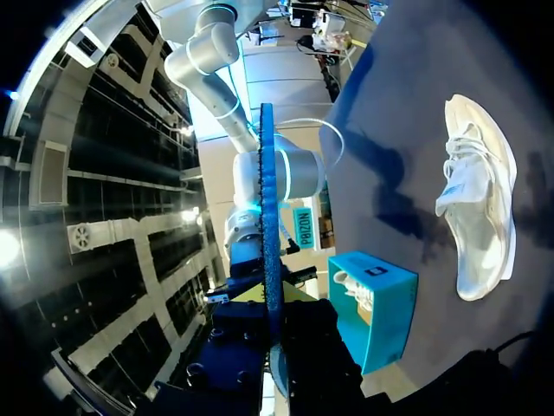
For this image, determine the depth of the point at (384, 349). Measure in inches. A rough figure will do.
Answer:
Approx. 13 inches
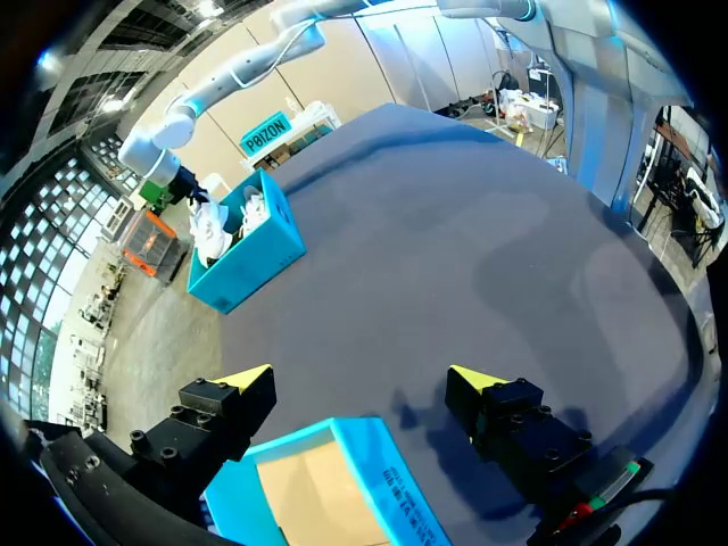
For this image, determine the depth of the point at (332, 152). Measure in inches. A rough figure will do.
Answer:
Approx. 33 inches
